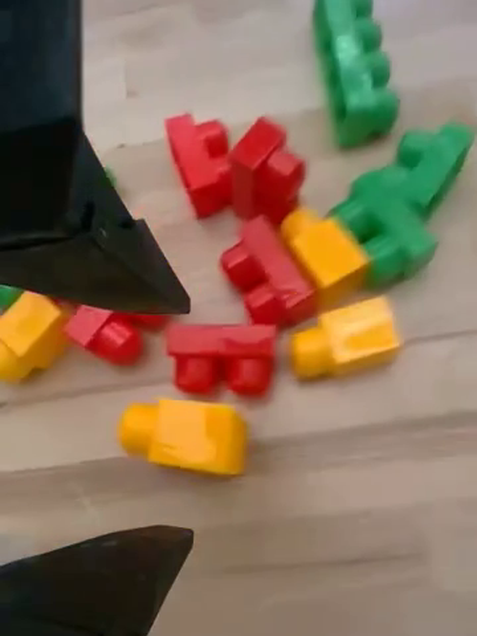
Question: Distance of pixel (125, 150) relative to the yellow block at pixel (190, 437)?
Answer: roughly 24.4 cm

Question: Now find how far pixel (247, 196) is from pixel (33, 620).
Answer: Roughly 24.9 cm in a straight line.

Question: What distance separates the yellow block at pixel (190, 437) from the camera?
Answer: Somewhere near 19.9 cm.

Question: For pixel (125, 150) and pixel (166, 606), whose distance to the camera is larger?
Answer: pixel (125, 150)

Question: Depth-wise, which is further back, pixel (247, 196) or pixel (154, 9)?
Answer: Pixel (154, 9) lies farther out.

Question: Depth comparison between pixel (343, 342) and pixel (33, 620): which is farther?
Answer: That would be pixel (343, 342).

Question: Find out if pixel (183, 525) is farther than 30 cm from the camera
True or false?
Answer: false

